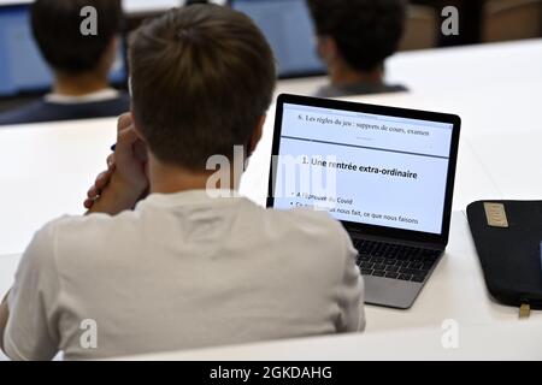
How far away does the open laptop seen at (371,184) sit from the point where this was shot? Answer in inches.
The depth is 94.5 inches.

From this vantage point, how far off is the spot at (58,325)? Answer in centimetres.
Close to 195.0 centimetres.

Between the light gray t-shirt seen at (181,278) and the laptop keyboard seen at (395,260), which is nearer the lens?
The light gray t-shirt is closest.

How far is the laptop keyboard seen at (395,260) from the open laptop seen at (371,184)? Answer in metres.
That's roughly 0.124 metres.

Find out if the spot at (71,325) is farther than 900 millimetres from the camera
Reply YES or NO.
YES

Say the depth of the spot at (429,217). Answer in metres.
Looks like 2.383 metres.

